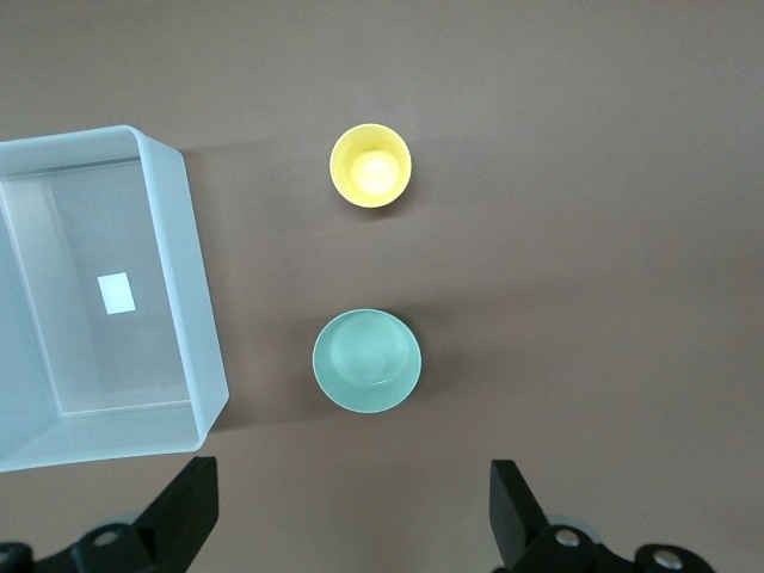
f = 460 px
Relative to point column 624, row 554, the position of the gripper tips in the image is higher.
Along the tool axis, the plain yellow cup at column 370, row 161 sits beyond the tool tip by 14.2 inches.
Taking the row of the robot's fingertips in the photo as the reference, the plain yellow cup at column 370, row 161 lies above it.
